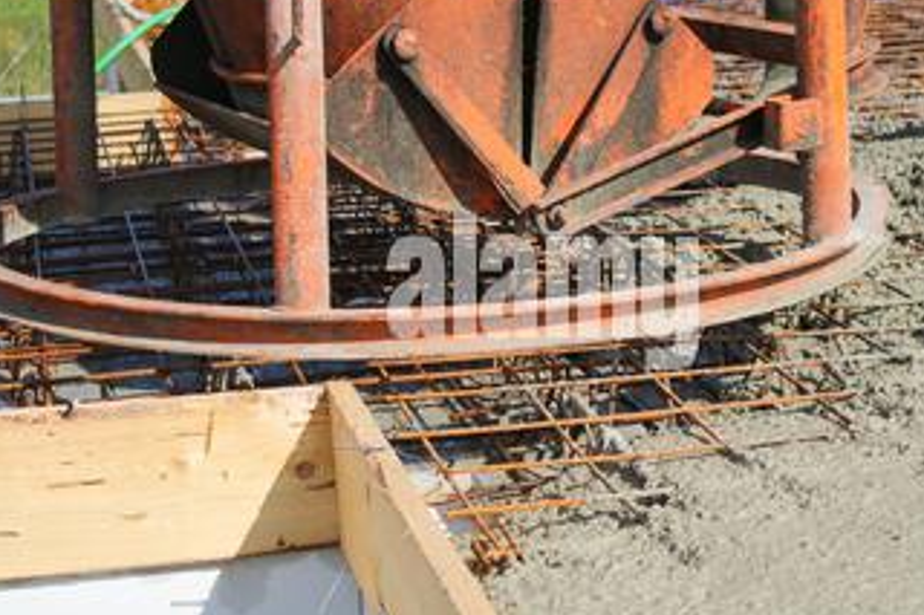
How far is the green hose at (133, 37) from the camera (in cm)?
734.4
